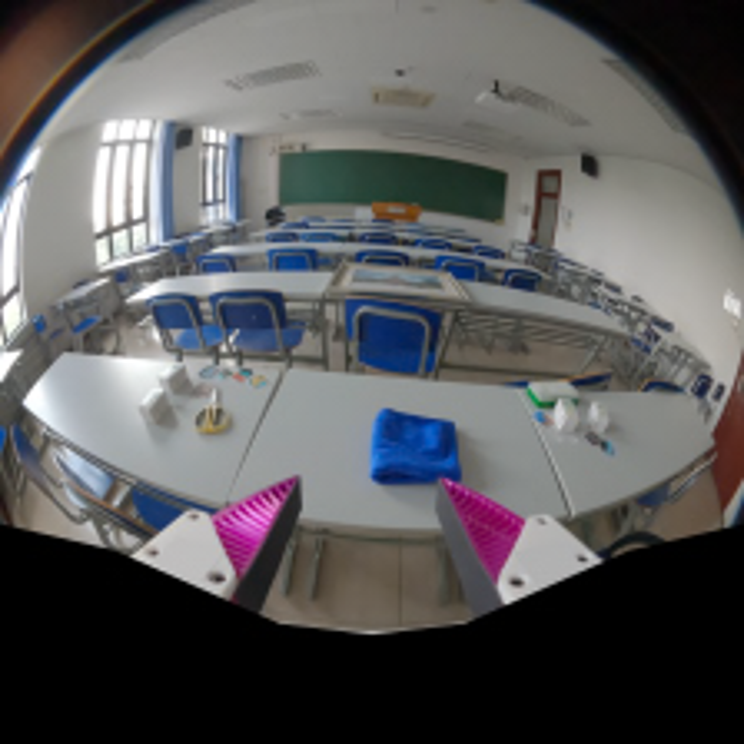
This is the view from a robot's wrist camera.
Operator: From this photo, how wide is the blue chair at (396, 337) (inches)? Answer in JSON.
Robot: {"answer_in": 14.5}
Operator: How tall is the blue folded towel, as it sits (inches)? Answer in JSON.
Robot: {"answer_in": 1.7}
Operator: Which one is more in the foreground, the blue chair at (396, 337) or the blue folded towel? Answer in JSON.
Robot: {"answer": "blue folded towel"}
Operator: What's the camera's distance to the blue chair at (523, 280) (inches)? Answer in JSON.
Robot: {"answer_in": 76.8}
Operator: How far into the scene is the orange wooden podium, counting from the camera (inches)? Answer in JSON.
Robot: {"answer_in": 204.3}
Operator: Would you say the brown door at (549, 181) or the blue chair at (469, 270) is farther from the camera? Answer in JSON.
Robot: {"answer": "brown door"}
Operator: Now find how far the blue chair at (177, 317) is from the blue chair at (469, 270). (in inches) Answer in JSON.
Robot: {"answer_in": 76.8}
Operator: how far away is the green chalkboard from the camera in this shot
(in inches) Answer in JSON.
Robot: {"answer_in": 218.3}
